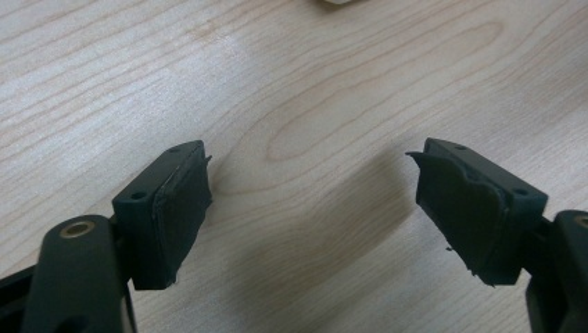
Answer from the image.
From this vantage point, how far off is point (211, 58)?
11.0 cm
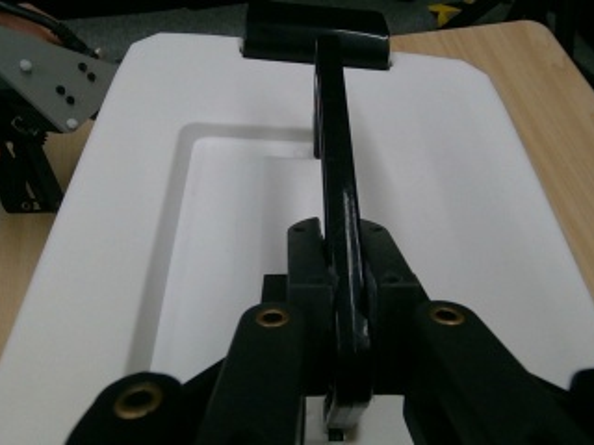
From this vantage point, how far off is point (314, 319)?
7.5 cm
